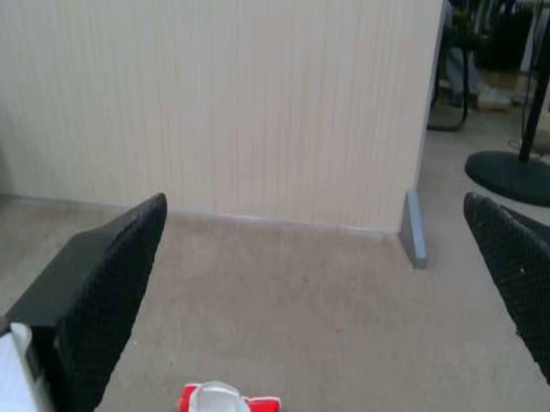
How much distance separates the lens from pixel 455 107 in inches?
95.17

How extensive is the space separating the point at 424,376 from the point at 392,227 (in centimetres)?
43.1

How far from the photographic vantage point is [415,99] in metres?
0.858

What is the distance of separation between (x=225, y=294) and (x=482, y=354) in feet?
1.804

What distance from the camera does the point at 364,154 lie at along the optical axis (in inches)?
36.58

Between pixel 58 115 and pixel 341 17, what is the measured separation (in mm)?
813

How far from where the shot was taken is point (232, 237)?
961mm

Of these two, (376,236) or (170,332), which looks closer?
(170,332)

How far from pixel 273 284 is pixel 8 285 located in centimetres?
59.8

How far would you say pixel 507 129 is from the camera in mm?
2063

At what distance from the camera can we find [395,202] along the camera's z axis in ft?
3.203

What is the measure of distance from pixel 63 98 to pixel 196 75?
0.396 m

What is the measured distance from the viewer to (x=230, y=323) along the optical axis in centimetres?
71.4

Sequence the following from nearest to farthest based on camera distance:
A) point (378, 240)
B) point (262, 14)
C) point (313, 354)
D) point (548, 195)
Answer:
point (313, 354) → point (262, 14) → point (378, 240) → point (548, 195)

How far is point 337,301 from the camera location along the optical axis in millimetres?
783

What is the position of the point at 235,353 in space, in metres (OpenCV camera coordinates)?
(-0.074, 0.212, 0.656)

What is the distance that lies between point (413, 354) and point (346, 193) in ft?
1.324

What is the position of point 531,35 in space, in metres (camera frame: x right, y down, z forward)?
(3.186, -1.594, 4.075)

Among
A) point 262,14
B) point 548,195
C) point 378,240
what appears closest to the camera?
point 262,14

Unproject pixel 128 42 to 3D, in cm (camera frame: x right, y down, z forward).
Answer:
(-37.9, -31.9, 89.1)

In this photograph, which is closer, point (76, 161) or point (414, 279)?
point (414, 279)

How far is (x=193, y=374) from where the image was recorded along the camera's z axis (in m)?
0.616

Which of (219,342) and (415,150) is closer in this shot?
(219,342)
